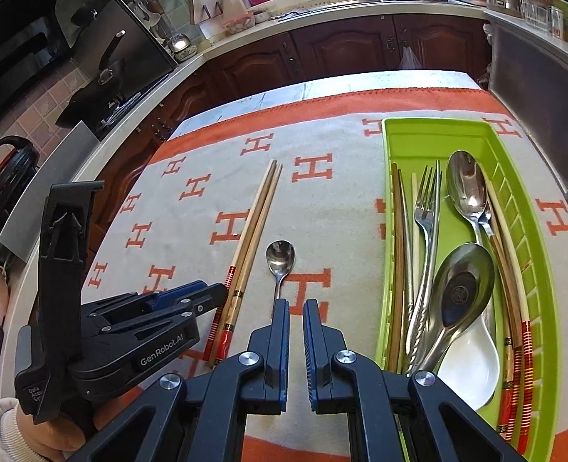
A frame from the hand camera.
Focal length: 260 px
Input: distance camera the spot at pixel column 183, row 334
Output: That's 12.9cm.
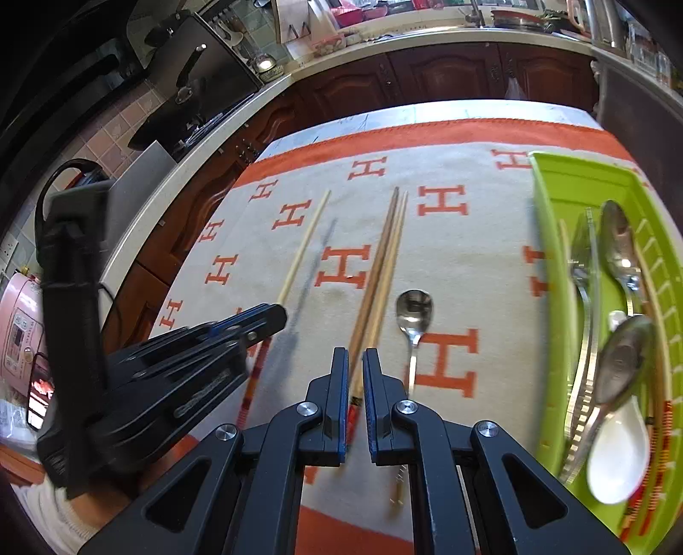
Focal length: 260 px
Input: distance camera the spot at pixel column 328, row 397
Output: That's 8.1cm.
